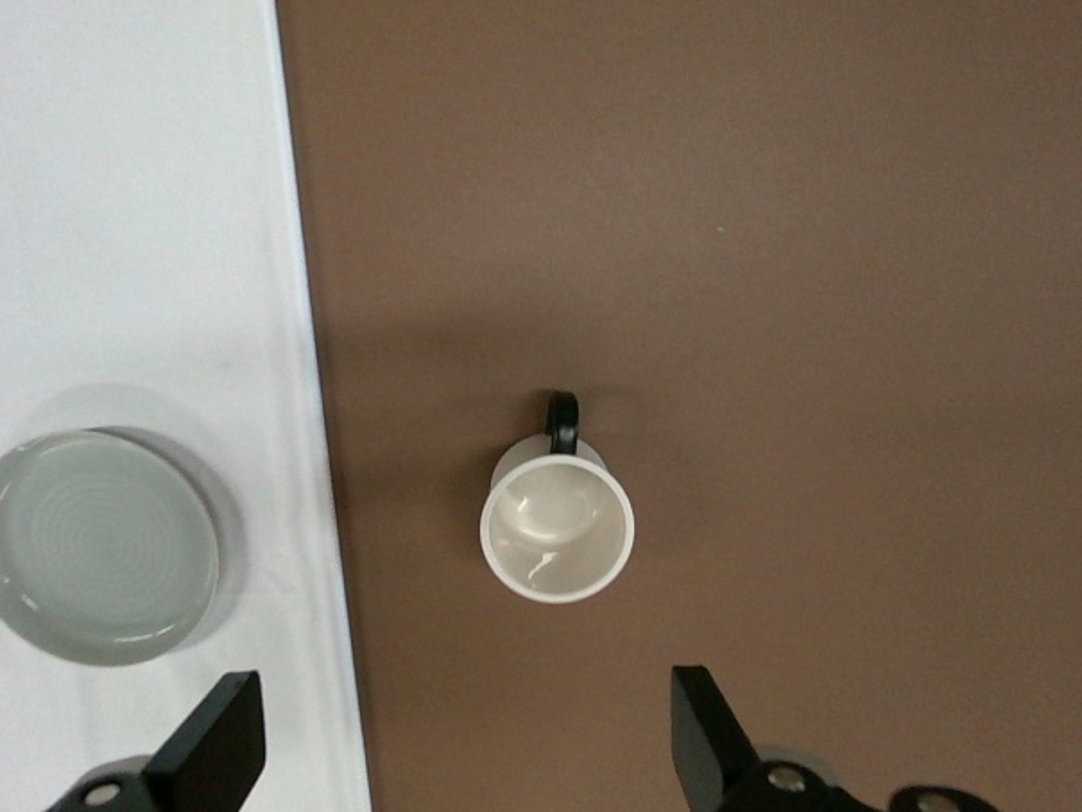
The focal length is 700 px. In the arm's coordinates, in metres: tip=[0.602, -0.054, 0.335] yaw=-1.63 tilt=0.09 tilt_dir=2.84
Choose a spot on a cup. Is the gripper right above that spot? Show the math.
Cup: at (558, 524)
Spot straight below the gripper: (504, 413)
Error right in the image ~ 0.039 m
Error up in the image ~ -0.083 m
Image right, in the arm's axes = (cos(yaw), sin(yaw)) = (cos(-1.63), sin(-1.63)) = (-0.059, -0.998)
Image up, in the arm's axes = (-sin(yaw), cos(yaw)) = (0.998, -0.059)
Move = error right * image right + error up * image up = 0.039 * (-0.059, -0.998) + (-0.083) * (0.998, -0.059) = (-0.085, -0.034) m
Goal = tip + move = (0.602, -0.054) + (-0.085, -0.034) = (0.517, -0.088) m
Length of the move = sqrt((-0.085)**2 + (-0.034)**2) = 0.092 m
Lined up (within 0.02 m)? 0.092 >= 0.02, so no
